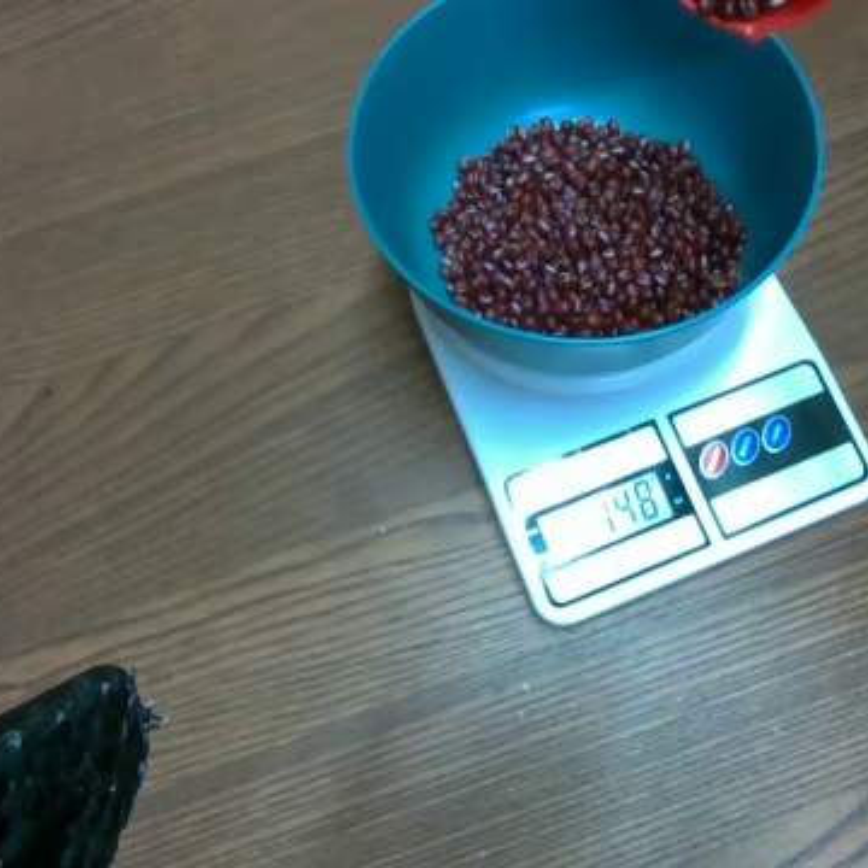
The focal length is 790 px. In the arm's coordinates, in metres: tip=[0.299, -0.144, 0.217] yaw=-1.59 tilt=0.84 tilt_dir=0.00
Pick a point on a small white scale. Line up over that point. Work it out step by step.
Small white scale: pixel (664, 493)
Where the gripper would land: (533, 740)
Offset right in the picture: about 0.052 m
Offset up in the picture: about 0.093 m
Picture right, in the arm's axes = (cos(yaw), sin(yaw)) = (cos(-1.59), sin(-1.59)) = (-0.019, -1.000)
Picture up, in the arm's axes = (-sin(yaw), cos(yaw)) = (1.000, -0.019)
Move = offset right * picture right + offset up * picture up = 0.052 * (-0.019, -1.000) + 0.093 * (1.000, -0.019) = (0.092, -0.054) m
New position = tip + move = (0.299, -0.144) + (0.092, -0.054) = (0.391, -0.198) m
Length of the move = sqrt(0.092^2 + (-0.054)^2) = 0.107 m
Already lined up (within 0.02 m)? 0.107 >= 0.02, so no
